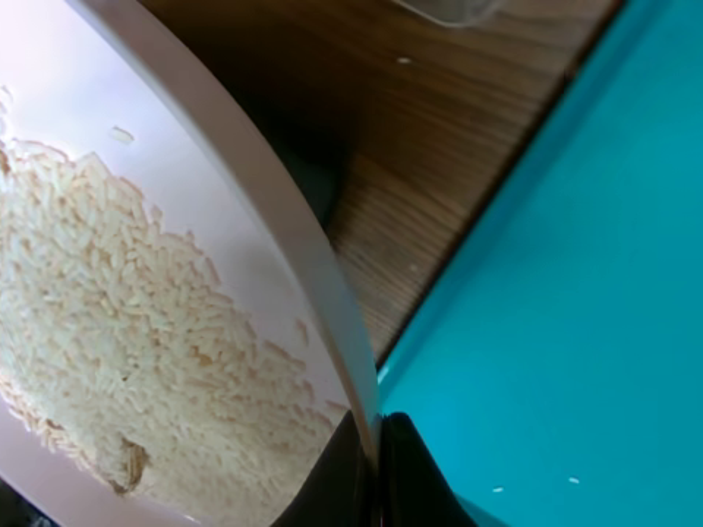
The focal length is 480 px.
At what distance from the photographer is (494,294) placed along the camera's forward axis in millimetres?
264

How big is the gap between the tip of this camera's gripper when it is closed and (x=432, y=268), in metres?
0.184

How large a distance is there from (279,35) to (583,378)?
0.834 ft

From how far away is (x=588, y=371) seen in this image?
0.264m

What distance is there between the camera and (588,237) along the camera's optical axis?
0.241 m

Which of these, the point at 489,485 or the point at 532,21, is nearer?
the point at 532,21

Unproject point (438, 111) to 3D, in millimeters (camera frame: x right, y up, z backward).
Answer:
(45, 78, -242)

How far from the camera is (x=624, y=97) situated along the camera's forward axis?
215mm

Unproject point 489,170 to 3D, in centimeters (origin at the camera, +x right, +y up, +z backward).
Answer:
(7.3, 4.9, -24.5)

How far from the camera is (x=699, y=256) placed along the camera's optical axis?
229mm

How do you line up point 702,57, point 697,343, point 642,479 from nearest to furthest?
point 702,57 < point 697,343 < point 642,479

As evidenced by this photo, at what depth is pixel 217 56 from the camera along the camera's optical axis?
0.868 feet

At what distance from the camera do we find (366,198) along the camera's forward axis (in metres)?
0.268

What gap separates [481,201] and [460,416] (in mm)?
138

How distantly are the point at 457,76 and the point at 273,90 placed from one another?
99 millimetres

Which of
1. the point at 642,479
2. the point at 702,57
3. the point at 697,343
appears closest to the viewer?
the point at 702,57

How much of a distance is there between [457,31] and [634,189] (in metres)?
0.117

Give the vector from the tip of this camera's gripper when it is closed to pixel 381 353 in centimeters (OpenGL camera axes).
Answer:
(1.5, -2.3, -20.4)

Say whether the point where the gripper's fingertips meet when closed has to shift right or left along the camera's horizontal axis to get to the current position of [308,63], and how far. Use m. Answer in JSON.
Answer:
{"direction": "left", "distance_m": 0.027}

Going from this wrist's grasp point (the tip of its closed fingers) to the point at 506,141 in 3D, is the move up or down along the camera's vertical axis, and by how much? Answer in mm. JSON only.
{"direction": "up", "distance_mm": 96}

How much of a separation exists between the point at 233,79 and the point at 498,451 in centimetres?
27.5

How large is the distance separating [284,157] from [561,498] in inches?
10.82

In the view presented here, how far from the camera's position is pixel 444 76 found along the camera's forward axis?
0.236 m

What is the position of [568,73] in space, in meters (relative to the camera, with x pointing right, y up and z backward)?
(0.104, 0.090, -0.220)

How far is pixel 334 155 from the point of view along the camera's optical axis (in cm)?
26.4

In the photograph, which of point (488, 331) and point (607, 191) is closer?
point (607, 191)

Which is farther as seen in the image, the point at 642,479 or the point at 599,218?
the point at 642,479
